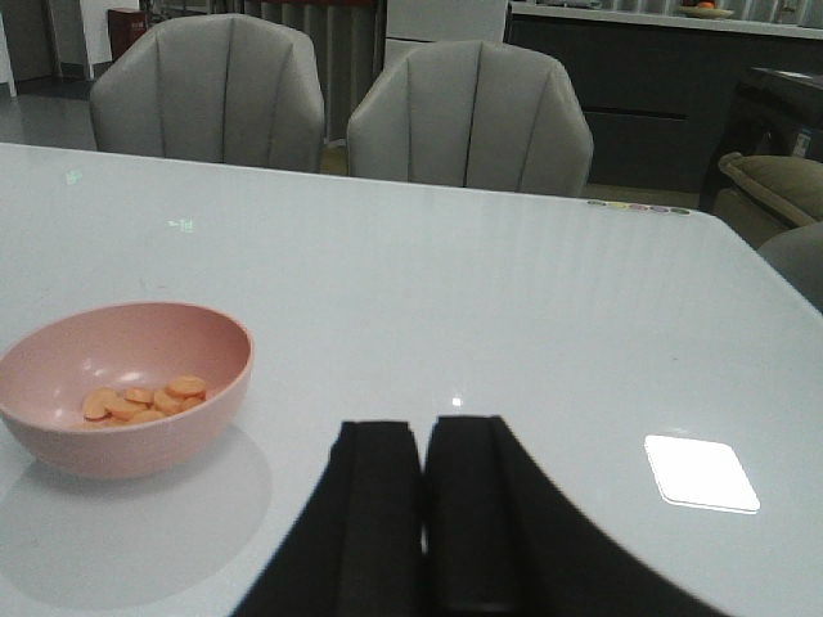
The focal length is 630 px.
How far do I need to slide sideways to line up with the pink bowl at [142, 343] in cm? 17.7 to the left
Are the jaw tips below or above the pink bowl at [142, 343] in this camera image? below
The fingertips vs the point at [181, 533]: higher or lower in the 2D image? higher
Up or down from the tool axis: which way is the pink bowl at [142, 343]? down
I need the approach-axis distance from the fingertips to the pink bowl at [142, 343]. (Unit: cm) 27.5
